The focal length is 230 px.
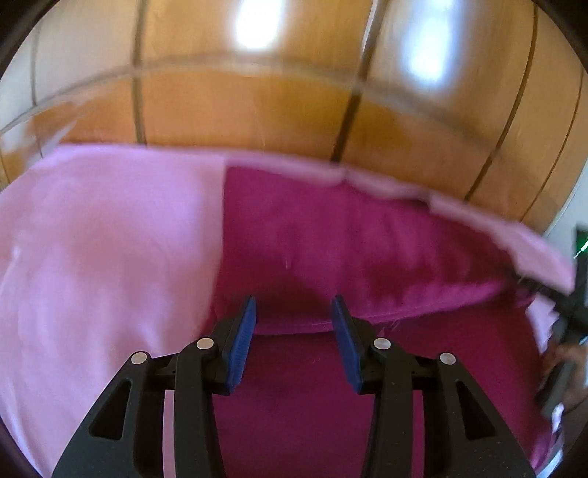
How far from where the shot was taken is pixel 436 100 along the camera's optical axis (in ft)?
1.00

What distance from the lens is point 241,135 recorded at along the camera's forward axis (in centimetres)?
36.0

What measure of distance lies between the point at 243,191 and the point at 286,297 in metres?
0.11

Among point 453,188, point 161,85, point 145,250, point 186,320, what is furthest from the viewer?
point 453,188

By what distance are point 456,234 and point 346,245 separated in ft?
0.48

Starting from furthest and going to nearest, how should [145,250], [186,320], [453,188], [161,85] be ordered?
[453,188] > [161,85] > [145,250] > [186,320]

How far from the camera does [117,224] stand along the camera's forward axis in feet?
0.60

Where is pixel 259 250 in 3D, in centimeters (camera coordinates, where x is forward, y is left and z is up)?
(15.6, 2.6, -0.4)

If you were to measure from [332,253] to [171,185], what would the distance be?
22.9 centimetres

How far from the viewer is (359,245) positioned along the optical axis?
0.17 metres

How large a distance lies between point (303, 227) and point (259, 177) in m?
0.08

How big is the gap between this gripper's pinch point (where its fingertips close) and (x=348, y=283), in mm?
41

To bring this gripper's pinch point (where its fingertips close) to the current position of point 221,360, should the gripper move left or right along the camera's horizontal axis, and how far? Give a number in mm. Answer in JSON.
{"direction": "left", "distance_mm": 27}

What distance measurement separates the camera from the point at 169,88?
271mm

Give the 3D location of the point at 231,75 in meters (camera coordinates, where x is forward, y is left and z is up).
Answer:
(0.279, 0.106, 0.273)

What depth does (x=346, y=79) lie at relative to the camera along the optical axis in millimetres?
296

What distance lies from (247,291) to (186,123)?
0.35 metres

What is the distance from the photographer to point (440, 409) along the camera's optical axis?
0.04 meters

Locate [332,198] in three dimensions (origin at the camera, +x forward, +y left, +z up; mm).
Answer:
(207, -34, 43)

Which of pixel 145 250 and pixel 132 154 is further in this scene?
pixel 132 154

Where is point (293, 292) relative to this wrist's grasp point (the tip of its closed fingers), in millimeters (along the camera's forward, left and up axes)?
(10, 2, 4)

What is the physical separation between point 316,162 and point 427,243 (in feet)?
0.93

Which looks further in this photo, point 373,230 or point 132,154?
point 132,154

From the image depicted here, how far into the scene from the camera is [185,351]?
2.70 inches

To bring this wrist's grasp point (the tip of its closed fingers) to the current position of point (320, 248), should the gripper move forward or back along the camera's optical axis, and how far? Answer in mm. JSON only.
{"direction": "forward", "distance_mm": 32}

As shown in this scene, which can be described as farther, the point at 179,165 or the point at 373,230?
the point at 179,165

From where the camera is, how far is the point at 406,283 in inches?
6.12
